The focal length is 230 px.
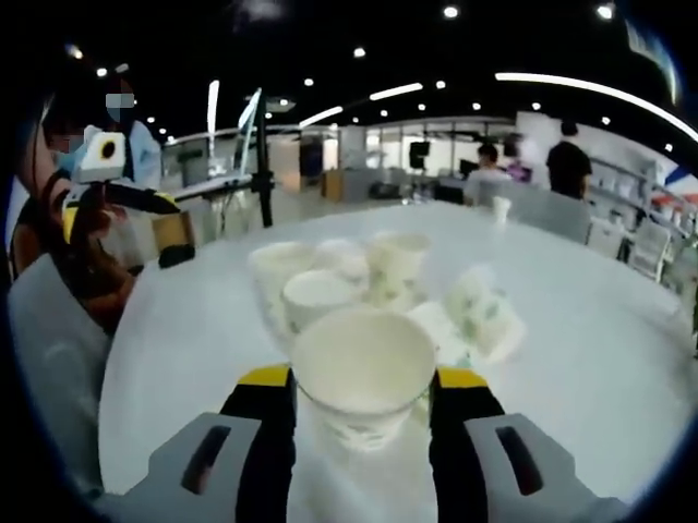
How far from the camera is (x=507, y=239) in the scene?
0.55 meters

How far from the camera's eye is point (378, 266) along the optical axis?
0.23m

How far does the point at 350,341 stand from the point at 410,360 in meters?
0.03

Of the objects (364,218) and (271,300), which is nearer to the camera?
(271,300)

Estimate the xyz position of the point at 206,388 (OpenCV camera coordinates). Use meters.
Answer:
(-0.138, 0.110, 0.150)

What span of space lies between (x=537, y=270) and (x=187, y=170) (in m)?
6.39

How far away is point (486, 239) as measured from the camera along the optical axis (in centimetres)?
53.8

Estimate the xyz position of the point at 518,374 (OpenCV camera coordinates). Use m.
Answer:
(0.151, 0.105, 0.165)

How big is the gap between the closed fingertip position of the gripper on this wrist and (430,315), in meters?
0.06

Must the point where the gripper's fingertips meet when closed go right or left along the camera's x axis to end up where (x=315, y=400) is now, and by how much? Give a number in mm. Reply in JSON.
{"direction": "left", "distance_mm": 30}

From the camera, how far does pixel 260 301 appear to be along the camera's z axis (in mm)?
284

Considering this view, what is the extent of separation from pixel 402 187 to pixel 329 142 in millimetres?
2078

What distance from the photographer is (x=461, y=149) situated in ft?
14.99

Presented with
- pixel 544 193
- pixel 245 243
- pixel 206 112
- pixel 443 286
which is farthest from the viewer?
pixel 206 112

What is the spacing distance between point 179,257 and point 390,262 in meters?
0.46

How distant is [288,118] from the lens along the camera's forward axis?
15.087 ft

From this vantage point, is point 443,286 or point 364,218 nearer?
point 443,286

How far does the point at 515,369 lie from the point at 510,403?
4.3 cm

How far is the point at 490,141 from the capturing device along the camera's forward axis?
4077 mm

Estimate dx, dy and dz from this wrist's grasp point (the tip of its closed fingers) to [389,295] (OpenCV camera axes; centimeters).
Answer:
(2.0, -2.3, 11.9)

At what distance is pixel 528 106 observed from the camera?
2.82 metres

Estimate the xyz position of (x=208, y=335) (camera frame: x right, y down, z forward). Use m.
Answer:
(-0.175, 0.080, 0.215)

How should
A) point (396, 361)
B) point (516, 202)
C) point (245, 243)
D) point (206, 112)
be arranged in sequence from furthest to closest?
point (206, 112) → point (516, 202) → point (245, 243) → point (396, 361)

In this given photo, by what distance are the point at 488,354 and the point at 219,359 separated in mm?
254

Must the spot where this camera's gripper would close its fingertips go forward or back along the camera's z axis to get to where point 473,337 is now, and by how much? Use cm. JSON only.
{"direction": "forward", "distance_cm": 5.7}

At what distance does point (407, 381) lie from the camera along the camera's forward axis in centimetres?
9.0

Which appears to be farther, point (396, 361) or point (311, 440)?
point (311, 440)
